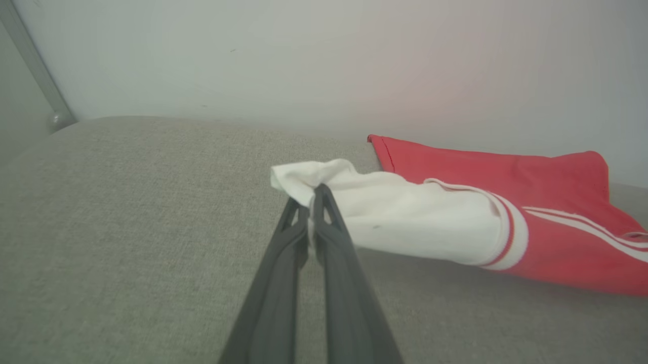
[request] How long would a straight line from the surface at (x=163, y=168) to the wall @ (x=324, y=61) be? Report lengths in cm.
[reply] 28.7 cm.
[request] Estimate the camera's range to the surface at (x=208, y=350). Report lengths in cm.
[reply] 13.6 cm.
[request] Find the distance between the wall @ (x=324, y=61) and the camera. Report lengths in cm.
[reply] 40.1 cm.
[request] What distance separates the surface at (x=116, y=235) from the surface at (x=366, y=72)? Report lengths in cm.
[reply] 38.8 cm.
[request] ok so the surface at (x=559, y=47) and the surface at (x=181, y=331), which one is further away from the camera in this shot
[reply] The surface at (x=559, y=47).
